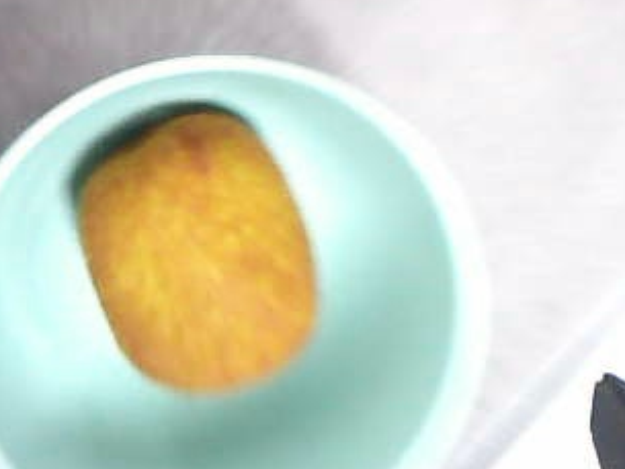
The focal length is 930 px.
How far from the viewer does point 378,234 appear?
0.799 ft

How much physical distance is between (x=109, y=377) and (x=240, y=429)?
39 mm

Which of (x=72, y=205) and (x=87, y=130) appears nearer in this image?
(x=87, y=130)

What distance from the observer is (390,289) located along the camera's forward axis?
244 millimetres

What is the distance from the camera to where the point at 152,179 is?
0.717ft

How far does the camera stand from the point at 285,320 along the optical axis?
23.0 cm

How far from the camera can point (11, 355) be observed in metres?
0.229

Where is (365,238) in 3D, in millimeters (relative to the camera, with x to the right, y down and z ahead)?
(14, 1, 248)

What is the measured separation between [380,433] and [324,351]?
0.106 feet

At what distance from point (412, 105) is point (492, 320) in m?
0.069

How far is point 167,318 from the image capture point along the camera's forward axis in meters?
0.222

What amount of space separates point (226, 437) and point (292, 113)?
8.9 centimetres

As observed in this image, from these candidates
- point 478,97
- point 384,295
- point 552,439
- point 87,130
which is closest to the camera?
point 87,130

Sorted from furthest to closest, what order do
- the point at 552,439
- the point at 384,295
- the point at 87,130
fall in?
the point at 552,439 > the point at 384,295 > the point at 87,130

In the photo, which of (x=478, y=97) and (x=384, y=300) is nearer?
(x=384, y=300)

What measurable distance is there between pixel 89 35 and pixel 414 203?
0.331ft

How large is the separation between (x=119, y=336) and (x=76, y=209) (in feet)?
0.132

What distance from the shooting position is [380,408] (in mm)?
238

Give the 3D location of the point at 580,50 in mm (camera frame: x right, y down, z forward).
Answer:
(79, -54, 275)

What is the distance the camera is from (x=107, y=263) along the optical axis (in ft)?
0.728

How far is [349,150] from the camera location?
0.775 ft

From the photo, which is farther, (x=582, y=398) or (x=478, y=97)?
(x=582, y=398)

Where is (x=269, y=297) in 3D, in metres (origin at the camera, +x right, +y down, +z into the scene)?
(-0.010, 0.015, 0.226)
